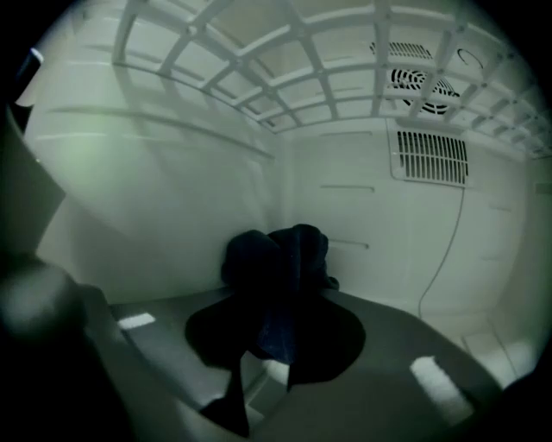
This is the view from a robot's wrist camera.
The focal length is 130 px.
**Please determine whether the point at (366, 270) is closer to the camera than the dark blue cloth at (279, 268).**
no

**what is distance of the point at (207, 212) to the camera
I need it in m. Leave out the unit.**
0.080

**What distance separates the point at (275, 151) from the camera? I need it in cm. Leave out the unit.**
14.0

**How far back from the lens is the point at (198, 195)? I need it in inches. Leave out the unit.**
2.9

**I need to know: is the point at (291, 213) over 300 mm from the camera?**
no

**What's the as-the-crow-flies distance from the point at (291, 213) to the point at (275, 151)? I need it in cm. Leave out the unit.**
7.7

